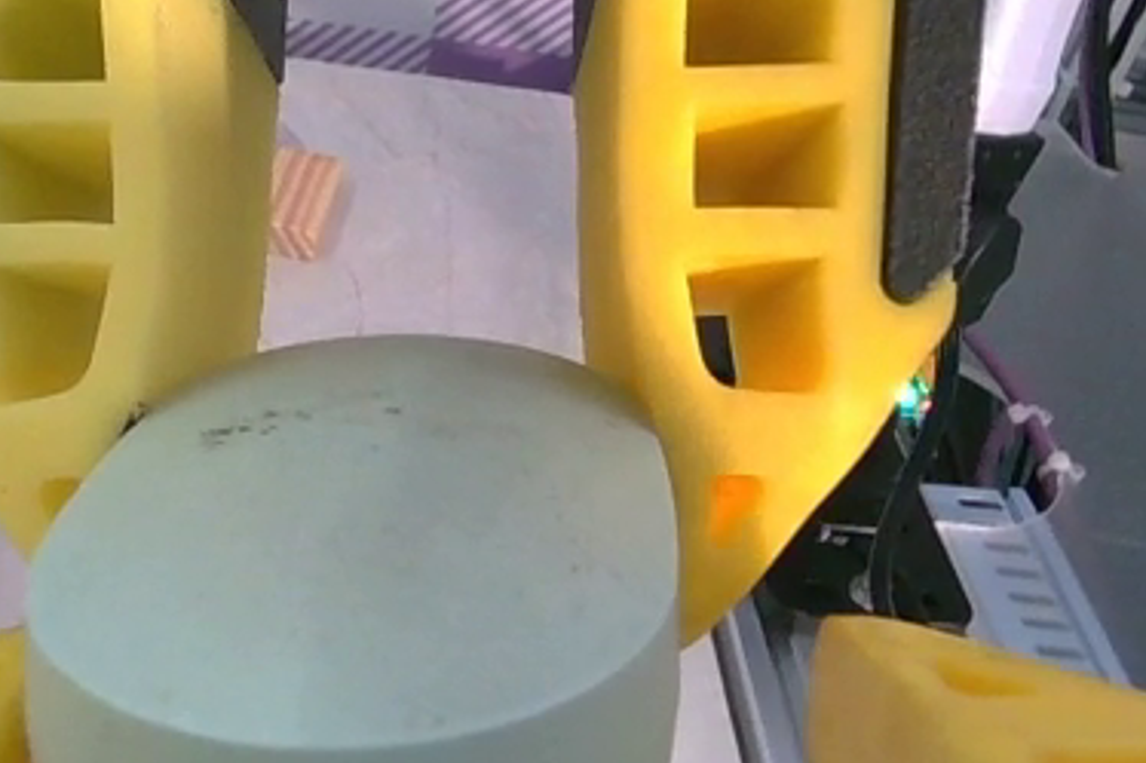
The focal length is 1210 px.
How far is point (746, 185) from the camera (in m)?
0.099
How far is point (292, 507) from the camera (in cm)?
7.6
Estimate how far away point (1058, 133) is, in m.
0.718
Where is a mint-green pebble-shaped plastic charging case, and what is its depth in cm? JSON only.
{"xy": [350, 690], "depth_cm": 6.0}
